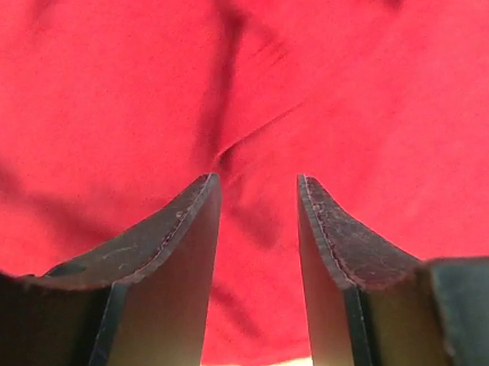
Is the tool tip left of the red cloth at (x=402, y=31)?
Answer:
yes
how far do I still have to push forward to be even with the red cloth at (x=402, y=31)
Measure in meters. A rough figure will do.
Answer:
0.08 meters
